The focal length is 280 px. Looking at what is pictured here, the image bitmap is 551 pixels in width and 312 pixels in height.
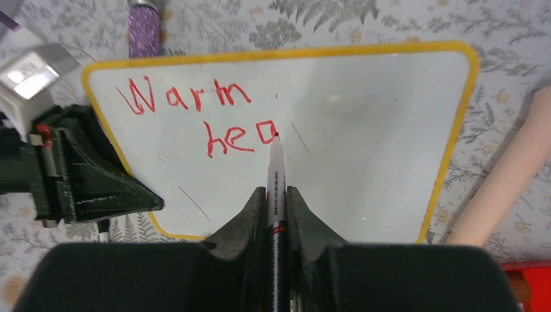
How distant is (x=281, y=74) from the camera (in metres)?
0.204

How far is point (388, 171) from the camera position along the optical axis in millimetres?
238

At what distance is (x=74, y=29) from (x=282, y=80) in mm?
454

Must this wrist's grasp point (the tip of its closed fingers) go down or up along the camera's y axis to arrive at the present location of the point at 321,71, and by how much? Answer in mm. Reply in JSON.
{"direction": "up", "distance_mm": 80}

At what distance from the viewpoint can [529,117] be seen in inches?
11.97

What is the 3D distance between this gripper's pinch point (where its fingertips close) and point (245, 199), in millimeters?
138

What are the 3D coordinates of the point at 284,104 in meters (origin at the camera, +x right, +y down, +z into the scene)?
(0.005, -0.042, 0.218)

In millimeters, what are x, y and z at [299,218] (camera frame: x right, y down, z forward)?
(7, 21, 98)

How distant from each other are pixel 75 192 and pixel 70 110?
75 millimetres

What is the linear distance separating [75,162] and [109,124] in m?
0.044

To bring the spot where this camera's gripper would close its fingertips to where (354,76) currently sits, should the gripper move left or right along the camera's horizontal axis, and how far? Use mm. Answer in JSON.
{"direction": "right", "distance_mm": 54}

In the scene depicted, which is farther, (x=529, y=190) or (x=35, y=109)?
(x=529, y=190)

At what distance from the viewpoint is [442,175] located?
0.760 feet

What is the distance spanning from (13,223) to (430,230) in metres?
0.562

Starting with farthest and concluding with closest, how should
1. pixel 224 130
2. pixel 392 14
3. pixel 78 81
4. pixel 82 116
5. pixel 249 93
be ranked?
1. pixel 78 81
2. pixel 392 14
3. pixel 82 116
4. pixel 224 130
5. pixel 249 93

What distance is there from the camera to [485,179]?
12.55 inches

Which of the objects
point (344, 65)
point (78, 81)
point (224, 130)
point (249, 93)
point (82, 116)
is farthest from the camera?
point (78, 81)

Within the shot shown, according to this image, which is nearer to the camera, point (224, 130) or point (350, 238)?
point (224, 130)

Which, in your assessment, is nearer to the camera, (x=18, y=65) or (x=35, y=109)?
(x=18, y=65)

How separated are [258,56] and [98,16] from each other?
41.7cm

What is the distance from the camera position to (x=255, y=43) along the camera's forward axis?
1.319 feet

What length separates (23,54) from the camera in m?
0.206

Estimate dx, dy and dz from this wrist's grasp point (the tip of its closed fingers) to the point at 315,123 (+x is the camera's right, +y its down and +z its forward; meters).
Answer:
(0.030, -0.047, 0.074)

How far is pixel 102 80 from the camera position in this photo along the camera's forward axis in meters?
0.227

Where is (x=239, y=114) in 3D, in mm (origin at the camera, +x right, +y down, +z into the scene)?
(-31, -36, 229)

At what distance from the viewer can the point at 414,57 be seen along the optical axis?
184 millimetres
